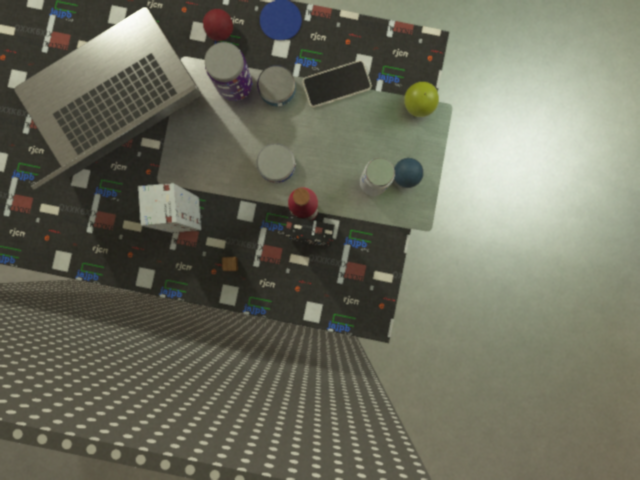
**From the camera, how far is the spot at pixel (x=197, y=307)? [m]**
1.97

**From the camera, how far is the jar at (x=377, y=176)? [m]**
1.07

**I'd like the distance from the camera to the coaster at (x=280, y=20). [m]**
1.22

